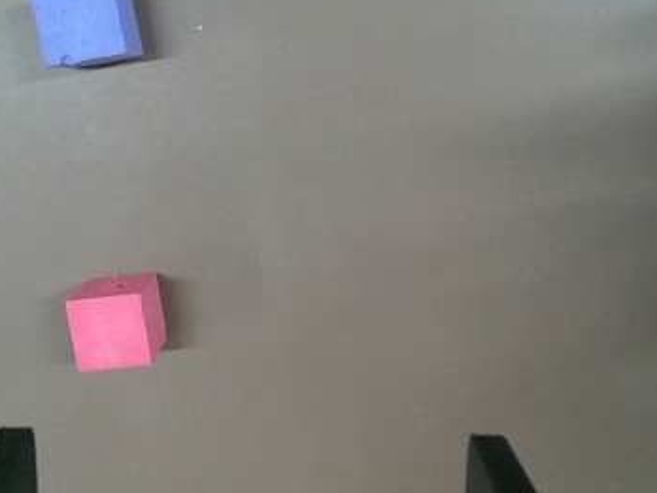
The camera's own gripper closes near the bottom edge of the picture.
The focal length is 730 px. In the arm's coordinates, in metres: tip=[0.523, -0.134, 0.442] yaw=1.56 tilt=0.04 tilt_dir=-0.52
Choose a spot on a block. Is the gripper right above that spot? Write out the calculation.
Block: pixel (117, 327)
Spot straight below the gripper: (296, 208)
Offset right in the picture ≈ -0.140 m
Offset up in the picture ≈ -0.085 m
Picture right, in the arm's axes = (cos(yaw), sin(yaw)) = (cos(1.56), sin(1.56)) = (0.011, 1.000)
Picture up, in the arm's axes = (-sin(yaw), cos(yaw)) = (-1.000, 0.011)
Move = offset right × picture right + offset up × picture up = -0.140 × (0.011, 1.000) + (-0.085) × (-1.000, 0.011) = (0.083, -0.141) m
Goal = tip + move = (0.523, -0.134) + (0.083, -0.141) = (0.606, -0.275) m
Length of the move = √(0.083² + (-0.141)²) = 0.164 m
Lined up (within 0.02 m)? 0.164 ≥ 0.02, so no
